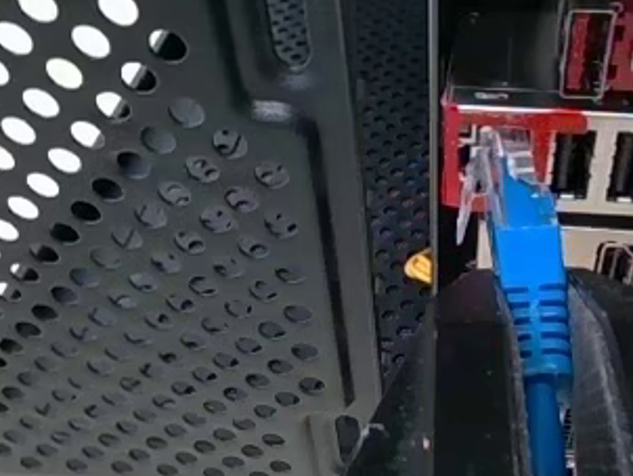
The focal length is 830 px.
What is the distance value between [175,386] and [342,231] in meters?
0.058

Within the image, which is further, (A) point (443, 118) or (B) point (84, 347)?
(B) point (84, 347)

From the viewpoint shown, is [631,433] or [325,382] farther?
[325,382]

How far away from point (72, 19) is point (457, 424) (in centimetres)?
7.7

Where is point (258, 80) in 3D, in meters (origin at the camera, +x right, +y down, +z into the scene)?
(-0.008, -0.022, 0.116)

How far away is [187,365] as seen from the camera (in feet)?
0.540

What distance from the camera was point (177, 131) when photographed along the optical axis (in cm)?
12.4

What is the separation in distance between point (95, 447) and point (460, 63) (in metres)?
0.122

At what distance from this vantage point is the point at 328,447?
0.179 m

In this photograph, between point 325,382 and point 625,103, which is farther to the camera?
point 325,382

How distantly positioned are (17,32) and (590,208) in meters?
0.084

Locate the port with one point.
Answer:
(470, 145)

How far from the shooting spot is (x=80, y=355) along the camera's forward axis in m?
0.167

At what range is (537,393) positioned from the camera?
85mm

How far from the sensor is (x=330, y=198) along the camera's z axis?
0.129m

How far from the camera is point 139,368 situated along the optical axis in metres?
0.167

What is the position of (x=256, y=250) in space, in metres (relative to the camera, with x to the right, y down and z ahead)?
(-0.009, 0.002, 0.140)

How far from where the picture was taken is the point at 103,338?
162 mm
